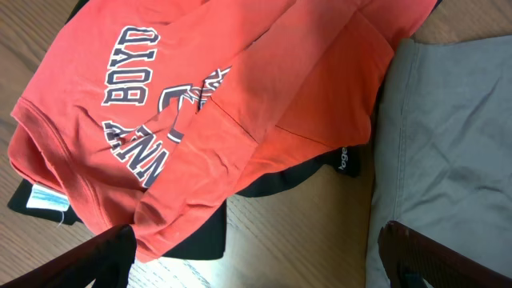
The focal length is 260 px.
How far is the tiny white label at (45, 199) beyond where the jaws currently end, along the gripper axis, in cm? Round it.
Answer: 12
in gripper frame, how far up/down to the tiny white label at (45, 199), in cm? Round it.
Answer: 8 down
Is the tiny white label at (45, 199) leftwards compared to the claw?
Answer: Yes
